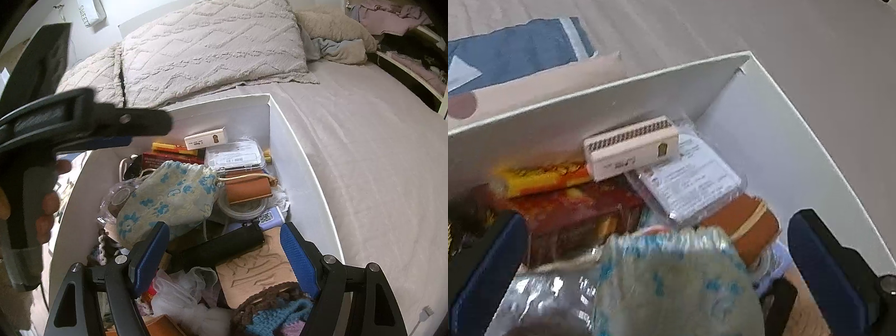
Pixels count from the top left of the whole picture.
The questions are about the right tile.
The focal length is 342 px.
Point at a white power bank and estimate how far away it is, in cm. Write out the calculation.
Pixel: (630, 146)
Endpoints: (585, 161), (679, 135)
Size in pixels = sqrt((679 - 585)^2 + (161 - 135)^2) = 98 px
Actual size ≈ 5.8 cm
Distance = focal length * actual size / size in pixels = 342 * 5.8 / 98 = 20.2 cm
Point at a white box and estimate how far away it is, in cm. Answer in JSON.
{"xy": [603, 99], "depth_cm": 17.5}
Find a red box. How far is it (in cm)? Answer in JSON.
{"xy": [569, 216], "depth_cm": 17.1}
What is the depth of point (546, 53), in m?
0.286
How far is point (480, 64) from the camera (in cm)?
25.6
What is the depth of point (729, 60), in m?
0.218
